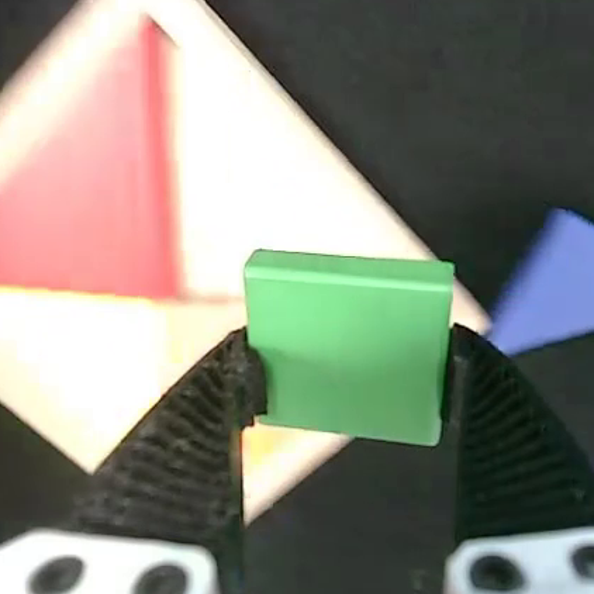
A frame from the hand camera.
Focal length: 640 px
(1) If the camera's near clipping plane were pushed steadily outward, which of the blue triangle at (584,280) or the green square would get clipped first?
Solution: the green square
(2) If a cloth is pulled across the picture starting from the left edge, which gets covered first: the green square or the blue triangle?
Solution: the green square
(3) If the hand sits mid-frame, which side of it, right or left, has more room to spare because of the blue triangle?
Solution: left
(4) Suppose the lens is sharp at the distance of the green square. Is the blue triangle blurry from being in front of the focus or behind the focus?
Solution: behind the focus
